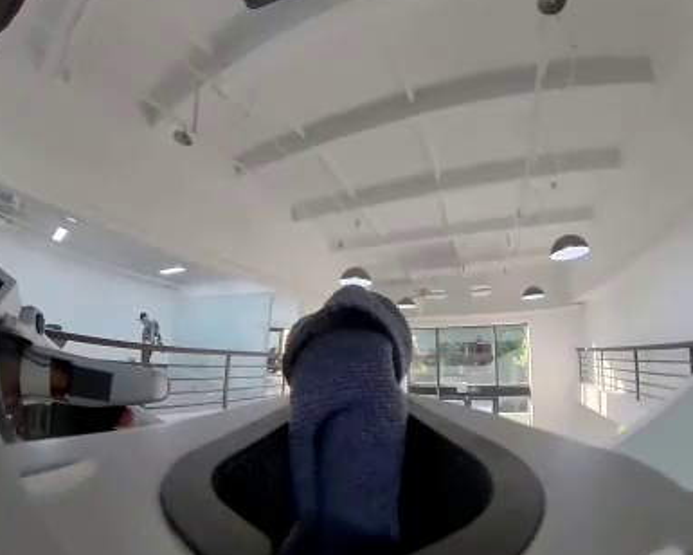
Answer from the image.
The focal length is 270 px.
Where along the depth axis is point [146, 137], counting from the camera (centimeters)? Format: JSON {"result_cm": 260}
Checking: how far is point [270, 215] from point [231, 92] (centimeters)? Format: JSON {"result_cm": 226}
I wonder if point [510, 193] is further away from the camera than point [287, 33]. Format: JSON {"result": true}
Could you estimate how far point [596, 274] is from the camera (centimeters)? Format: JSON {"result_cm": 386}
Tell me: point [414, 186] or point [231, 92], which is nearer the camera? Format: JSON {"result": "point [231, 92]"}
